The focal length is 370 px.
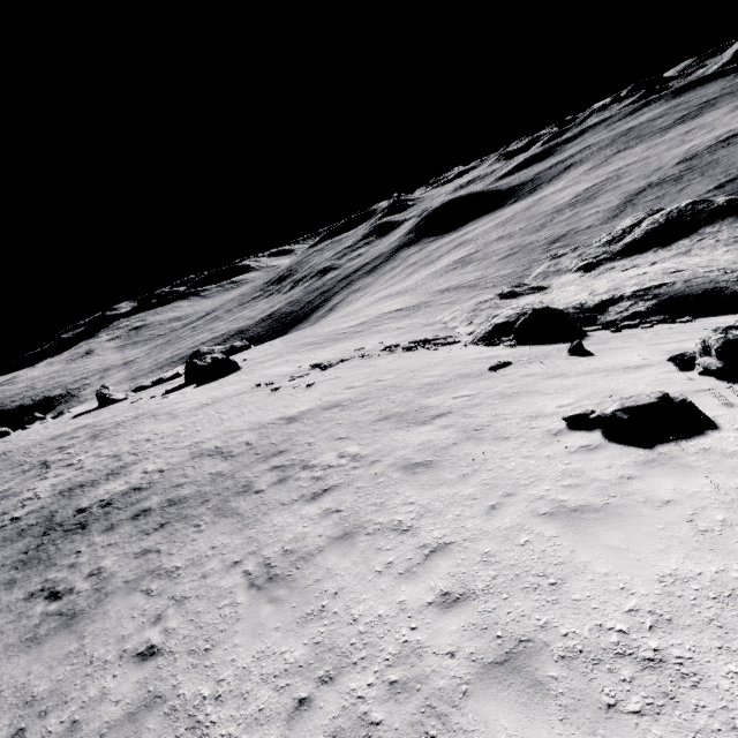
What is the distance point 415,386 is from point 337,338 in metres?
30.0

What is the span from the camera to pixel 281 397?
848 inches

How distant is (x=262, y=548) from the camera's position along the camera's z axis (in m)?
8.48

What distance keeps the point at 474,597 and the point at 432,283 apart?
6479 cm

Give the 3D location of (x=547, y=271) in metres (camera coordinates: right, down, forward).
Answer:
(19.36, -10.59, 40.09)

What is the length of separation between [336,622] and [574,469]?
4.90 m

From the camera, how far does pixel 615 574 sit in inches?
177

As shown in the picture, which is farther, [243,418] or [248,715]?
[243,418]

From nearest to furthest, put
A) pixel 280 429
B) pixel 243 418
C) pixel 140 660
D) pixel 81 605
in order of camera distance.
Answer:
pixel 140 660
pixel 81 605
pixel 280 429
pixel 243 418

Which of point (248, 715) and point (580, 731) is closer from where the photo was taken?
point (580, 731)

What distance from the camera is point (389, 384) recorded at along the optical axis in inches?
694

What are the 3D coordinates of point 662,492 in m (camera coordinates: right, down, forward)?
(4.30, 1.82, 5.41)

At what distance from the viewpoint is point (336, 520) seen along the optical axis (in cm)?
838

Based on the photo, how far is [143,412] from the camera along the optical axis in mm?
29312

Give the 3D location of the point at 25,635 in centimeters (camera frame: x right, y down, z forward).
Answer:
(-827, 644, 890)

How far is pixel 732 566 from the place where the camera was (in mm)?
4008

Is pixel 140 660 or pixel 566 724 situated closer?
pixel 566 724

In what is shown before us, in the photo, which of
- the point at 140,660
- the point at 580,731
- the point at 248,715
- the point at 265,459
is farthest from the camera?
the point at 265,459

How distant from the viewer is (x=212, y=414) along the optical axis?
2205cm

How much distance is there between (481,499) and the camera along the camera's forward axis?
7098mm

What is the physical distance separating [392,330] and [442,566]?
116ft

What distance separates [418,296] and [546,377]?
157ft

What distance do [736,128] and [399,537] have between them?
9672 centimetres
